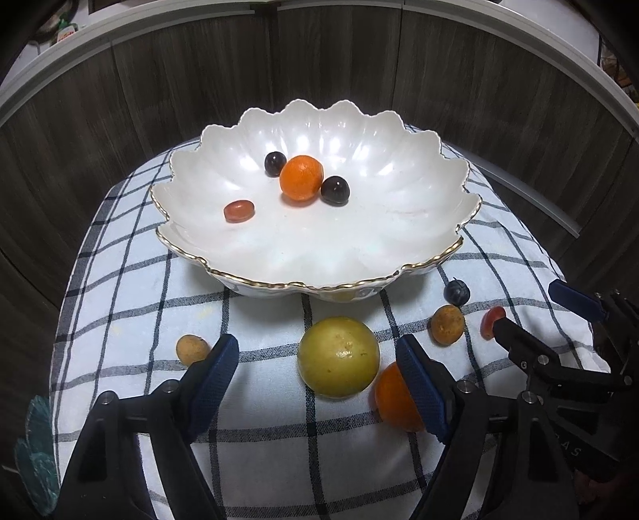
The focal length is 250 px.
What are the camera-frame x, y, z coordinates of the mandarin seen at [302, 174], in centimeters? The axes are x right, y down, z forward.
-1.1, -8.7, 20.8

